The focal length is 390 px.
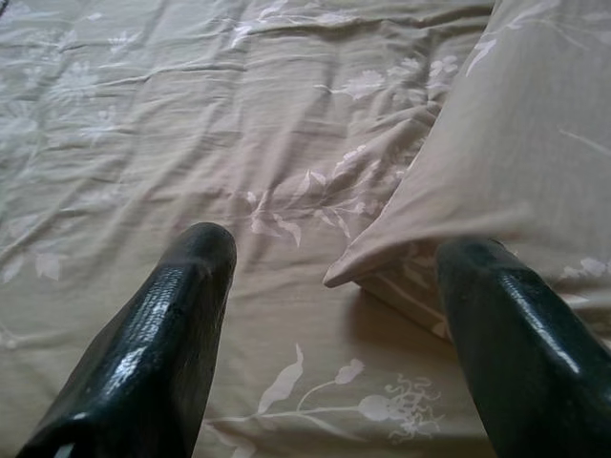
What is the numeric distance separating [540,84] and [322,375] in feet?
1.263

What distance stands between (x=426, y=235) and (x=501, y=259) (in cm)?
25.8

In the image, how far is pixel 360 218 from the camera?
0.450 metres

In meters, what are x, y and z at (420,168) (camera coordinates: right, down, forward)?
(0.119, -0.064, 0.402)

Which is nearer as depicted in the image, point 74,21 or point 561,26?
point 561,26

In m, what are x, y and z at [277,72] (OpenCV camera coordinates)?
(-0.046, -0.239, 0.579)

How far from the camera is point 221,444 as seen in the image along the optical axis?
1.159ft

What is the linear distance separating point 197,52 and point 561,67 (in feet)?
1.656

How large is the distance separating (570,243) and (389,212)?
0.153 m

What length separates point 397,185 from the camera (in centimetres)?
46.7

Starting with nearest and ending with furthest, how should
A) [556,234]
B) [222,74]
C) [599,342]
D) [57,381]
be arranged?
[599,342], [556,234], [57,381], [222,74]

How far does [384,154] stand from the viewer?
18.99 inches

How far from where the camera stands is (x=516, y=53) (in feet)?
1.451

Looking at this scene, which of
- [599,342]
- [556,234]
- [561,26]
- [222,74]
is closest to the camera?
[599,342]

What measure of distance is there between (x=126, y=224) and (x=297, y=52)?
1.208ft

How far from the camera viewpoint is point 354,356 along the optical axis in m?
0.378

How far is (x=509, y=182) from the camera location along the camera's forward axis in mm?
345

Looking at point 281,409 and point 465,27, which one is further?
point 465,27

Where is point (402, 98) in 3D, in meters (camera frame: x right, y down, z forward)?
(0.135, -0.185, 0.541)

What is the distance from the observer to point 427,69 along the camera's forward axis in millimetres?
575

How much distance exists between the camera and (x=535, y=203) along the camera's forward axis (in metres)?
0.330

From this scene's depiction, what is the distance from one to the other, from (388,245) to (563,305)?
278 mm

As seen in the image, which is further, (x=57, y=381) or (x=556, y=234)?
(x=57, y=381)
